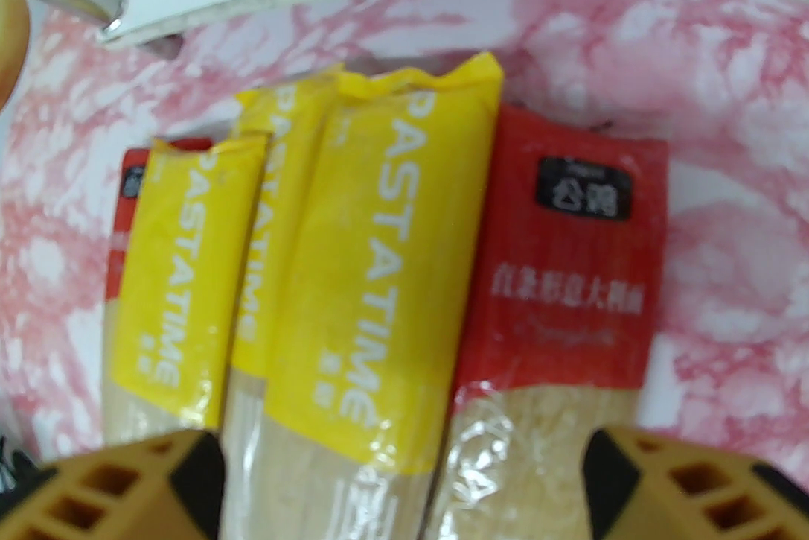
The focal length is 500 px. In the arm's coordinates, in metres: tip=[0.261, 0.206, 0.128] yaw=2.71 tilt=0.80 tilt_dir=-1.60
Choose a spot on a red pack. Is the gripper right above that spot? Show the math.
Red pack: pixel (568, 275)
Going straight down, the gripper lands at: (502, 409)
Gap right in the image ≈ 0.025 m
Gap up in the image ≈ 0.049 m
Image right, in the arm's axes = (cos(yaw), sin(yaw)) = (cos(2.71), sin(2.71)) = (-0.908, 0.418)
Image up, in the arm's axes = (-sin(yaw), cos(yaw)) = (-0.418, -0.908)
Move = gap right × image right + gap up × image up = 0.025 × (-0.908, 0.418) + 0.049 × (-0.418, -0.908) = (-0.043, -0.034) m
New position = tip + move = (0.261, 0.206) + (-0.043, -0.034) = (0.218, 0.172) m
Distance to move = √((-0.043)² + (-0.034)²) = 0.055 m
Lined up (within 0.02 m)? 0.055 ≥ 0.02, so no
